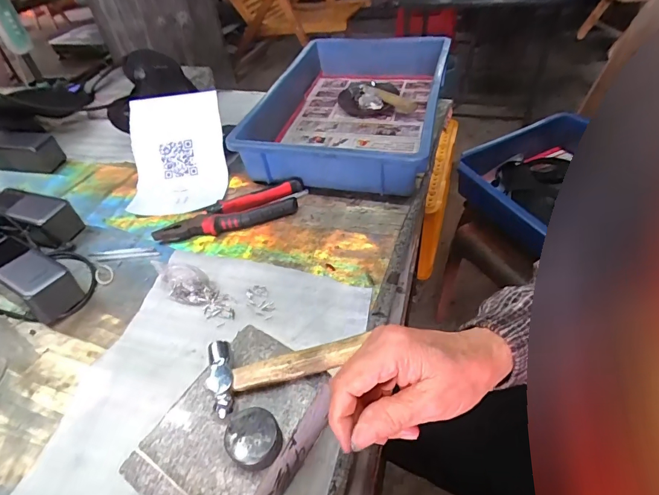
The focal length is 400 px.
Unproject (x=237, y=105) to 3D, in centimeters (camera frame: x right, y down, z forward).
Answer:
(-21.0, -32.4, 90.7)

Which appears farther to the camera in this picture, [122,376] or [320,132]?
[320,132]

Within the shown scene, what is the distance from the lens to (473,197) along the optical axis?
29.10 inches

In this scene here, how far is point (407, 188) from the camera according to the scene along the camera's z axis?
0.562 meters

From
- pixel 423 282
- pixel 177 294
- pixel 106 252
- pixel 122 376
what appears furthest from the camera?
pixel 423 282

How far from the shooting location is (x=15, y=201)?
1.846ft

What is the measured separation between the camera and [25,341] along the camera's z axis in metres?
0.450

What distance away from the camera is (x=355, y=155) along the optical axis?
528 millimetres

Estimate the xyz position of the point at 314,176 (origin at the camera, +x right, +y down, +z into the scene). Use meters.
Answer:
(-0.023, -0.104, 0.585)

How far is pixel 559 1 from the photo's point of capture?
1714mm

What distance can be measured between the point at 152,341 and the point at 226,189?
0.273 metres

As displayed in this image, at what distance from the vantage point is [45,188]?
0.704m

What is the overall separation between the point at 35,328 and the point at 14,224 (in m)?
0.177

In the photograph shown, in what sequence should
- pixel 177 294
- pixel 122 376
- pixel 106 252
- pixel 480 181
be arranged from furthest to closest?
pixel 480 181, pixel 106 252, pixel 177 294, pixel 122 376

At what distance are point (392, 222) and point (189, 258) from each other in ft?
0.905

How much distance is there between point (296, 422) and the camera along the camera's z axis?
304 mm

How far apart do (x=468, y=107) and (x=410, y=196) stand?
4.989ft

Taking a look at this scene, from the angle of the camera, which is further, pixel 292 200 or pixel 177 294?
pixel 292 200

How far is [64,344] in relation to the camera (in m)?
0.448

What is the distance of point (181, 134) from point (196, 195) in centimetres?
10.7

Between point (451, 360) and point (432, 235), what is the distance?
833 millimetres

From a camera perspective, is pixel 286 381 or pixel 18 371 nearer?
pixel 286 381

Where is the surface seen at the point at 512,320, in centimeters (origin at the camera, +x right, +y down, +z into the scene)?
(13.2, 5.2, 28.7)
